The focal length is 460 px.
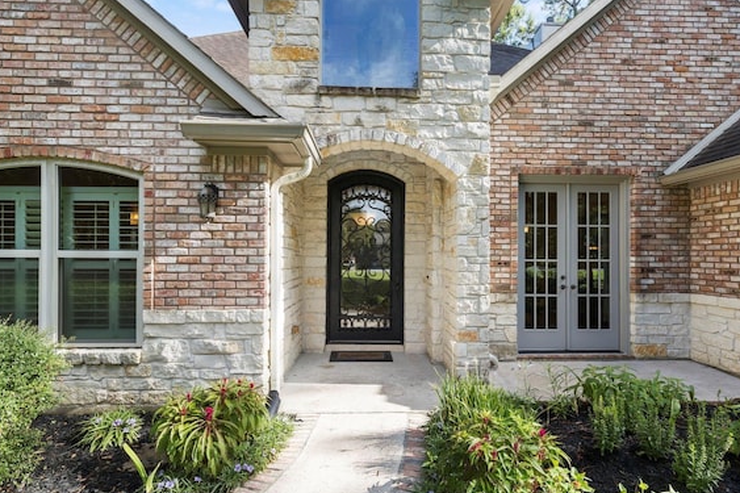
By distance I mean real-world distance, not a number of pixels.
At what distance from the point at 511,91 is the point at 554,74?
2.08ft

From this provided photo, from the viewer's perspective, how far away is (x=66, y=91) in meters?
4.28

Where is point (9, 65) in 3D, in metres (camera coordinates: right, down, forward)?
(-3.23, -1.63, 4.24)

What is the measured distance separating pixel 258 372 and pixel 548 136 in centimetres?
473

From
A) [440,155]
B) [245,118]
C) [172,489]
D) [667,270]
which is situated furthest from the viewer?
[667,270]

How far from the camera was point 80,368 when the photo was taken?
14.0 ft

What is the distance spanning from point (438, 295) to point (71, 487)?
4.22m

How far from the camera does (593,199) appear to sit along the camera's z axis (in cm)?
631

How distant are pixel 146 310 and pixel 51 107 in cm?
204

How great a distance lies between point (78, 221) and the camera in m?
4.39

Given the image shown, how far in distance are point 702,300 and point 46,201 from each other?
24.9ft

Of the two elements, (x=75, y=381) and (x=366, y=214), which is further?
(x=366, y=214)

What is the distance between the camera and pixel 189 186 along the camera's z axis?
4313 mm

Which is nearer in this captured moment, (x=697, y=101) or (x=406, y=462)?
(x=406, y=462)

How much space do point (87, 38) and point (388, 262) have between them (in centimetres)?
432

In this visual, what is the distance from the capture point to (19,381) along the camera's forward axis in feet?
10.2

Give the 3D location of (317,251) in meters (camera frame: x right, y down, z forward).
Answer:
(-0.75, 0.08, 6.59)

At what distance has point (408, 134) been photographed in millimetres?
5036

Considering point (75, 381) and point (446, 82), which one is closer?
point (75, 381)

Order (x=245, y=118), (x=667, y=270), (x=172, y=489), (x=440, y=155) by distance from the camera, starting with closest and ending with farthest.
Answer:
(x=172, y=489) → (x=245, y=118) → (x=440, y=155) → (x=667, y=270)

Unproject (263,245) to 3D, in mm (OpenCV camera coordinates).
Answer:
(-1000, -11, 4336)

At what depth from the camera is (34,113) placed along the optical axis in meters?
4.25

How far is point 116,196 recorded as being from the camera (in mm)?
4410
